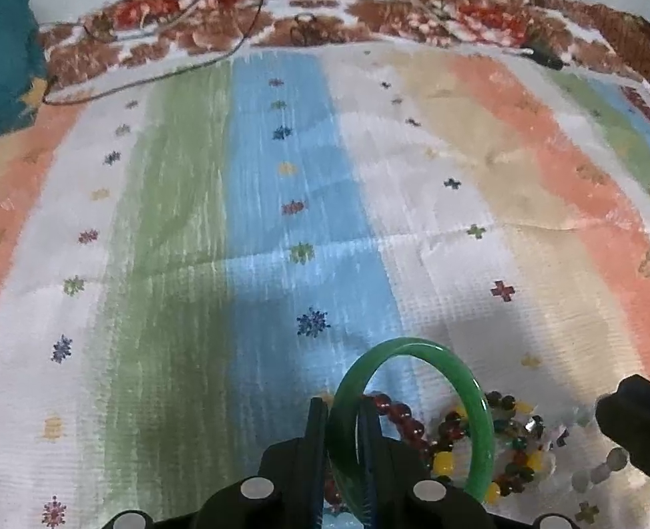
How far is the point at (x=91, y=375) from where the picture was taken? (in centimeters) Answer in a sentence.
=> Relative to the camera, the point at (x=91, y=375) sits at a depth of 24.3 cm.
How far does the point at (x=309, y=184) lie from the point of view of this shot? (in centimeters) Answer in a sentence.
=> From the lens, the point at (x=309, y=184) is about 36.8 cm away.
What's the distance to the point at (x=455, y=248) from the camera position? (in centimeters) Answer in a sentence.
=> The picture puts the point at (x=455, y=248) at a depth of 31.8 cm.
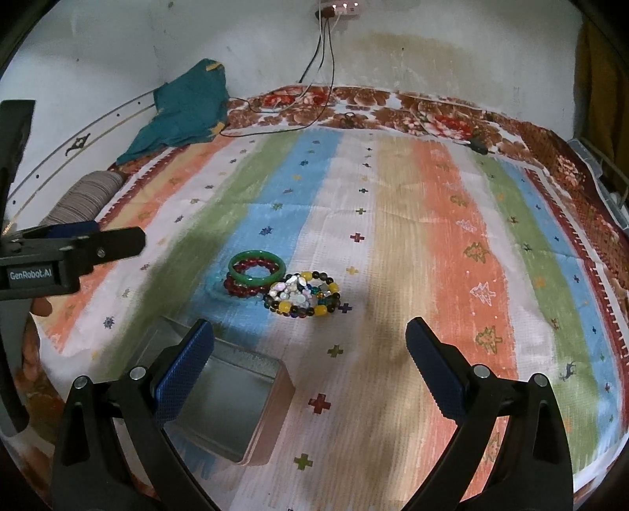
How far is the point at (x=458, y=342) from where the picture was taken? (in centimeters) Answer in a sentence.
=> Relative to the camera, the point at (x=458, y=342) sits at a depth of 23.1 cm.
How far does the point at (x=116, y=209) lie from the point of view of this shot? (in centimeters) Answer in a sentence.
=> From the lens, the point at (x=116, y=209) is about 49.4 cm away.
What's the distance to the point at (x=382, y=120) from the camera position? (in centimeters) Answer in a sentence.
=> The picture puts the point at (x=382, y=120) at a depth of 69.4 cm.
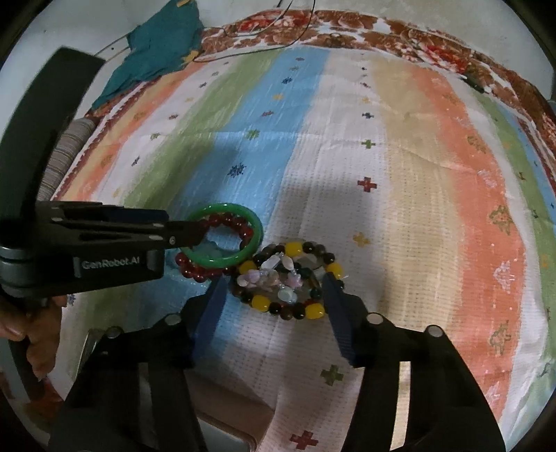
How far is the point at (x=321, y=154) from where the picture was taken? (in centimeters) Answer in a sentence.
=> Relative to the camera, the point at (x=321, y=154) sits at a depth of 22.4 cm.
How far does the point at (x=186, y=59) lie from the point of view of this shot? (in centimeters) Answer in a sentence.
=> From the lens, the point at (x=186, y=59) is about 51.1 cm away.
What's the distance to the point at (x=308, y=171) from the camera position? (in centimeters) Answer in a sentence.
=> The picture puts the point at (x=308, y=171) at a depth of 21.5 cm.
